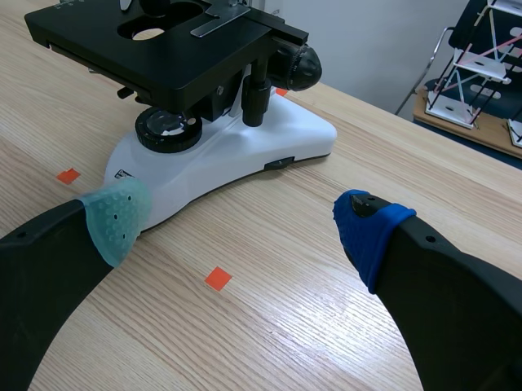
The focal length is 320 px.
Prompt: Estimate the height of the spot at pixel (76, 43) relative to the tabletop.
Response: 18.1 cm

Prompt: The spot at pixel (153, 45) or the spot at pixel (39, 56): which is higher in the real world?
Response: the spot at pixel (153, 45)

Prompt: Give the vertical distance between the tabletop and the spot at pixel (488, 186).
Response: 0.0 cm

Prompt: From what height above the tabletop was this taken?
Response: 29.3 cm

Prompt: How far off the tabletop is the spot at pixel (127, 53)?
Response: 18.3 cm

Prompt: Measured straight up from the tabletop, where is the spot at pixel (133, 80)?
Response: 17.6 cm

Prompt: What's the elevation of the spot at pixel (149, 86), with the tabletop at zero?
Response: 17.7 cm

